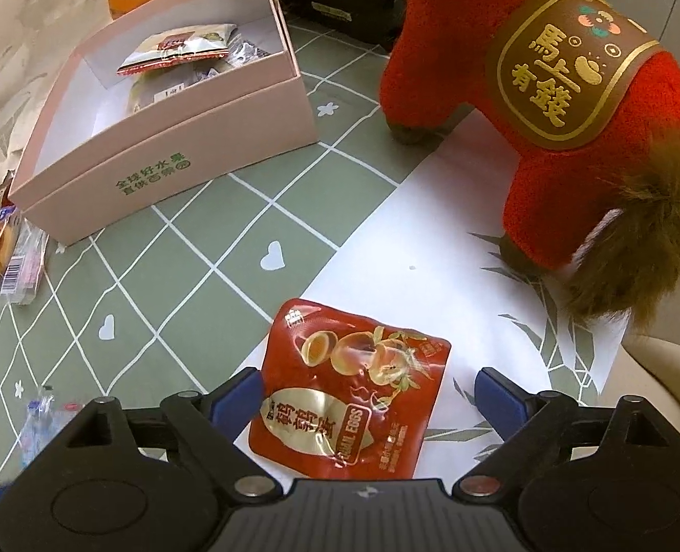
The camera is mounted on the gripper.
- Identify the one closer to the camera: the surface at (86, 182) or the surface at (599, 288). Return JSON.
- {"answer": "surface at (599, 288)"}
- Next, the distance between the surface at (279, 426) and the surface at (599, 288). (in centimetres) Return JSON.
- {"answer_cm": 13.1}
- How far away does the surface at (131, 282) sit from the point where this was shot in centimetres? Return JSON.
- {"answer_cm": 20.1}
- Tell me the distance between the camera and the surface at (658, 52). (in centimetres) Return JSON.
- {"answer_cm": 8.3}
- For the surface at (154, 396) and the surface at (279, 426), how much farther from the camera is the first in centimetres? Return JSON.
- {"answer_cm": 3.9}
